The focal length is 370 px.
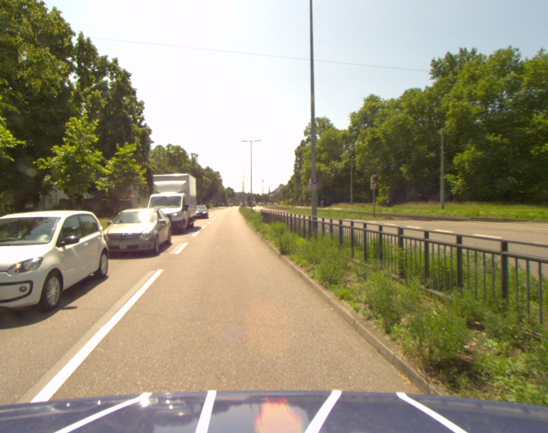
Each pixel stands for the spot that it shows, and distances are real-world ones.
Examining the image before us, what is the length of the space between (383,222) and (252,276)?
21594 millimetres

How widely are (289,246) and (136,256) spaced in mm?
5029

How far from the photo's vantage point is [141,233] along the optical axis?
34.9ft

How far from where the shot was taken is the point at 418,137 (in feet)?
217

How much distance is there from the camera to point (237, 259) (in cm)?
1099

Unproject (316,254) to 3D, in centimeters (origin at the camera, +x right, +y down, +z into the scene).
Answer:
(82, 82, 837)

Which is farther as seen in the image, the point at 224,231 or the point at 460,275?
the point at 224,231

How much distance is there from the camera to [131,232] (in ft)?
34.9

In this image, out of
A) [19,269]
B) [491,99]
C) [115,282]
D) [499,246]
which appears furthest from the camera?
[491,99]

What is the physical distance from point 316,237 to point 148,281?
209 inches

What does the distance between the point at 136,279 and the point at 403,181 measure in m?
66.6

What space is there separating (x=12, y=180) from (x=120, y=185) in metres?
6.80

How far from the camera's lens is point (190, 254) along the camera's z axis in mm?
11632

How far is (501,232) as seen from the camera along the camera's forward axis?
19.4 m

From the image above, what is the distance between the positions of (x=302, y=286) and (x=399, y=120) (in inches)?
2549

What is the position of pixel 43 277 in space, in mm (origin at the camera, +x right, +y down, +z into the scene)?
(-3306, 880, 4793)

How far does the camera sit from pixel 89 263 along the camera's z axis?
6.52 m

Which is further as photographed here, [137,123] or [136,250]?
[137,123]

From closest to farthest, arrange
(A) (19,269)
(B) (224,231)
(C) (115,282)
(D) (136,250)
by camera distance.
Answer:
(A) (19,269) → (C) (115,282) → (D) (136,250) → (B) (224,231)

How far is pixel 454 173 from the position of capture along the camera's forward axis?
6421 cm

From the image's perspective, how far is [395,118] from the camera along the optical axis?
6594 centimetres

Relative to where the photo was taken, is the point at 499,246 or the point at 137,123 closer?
the point at 499,246

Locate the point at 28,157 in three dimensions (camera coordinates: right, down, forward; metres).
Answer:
(-14.94, -3.53, 19.99)
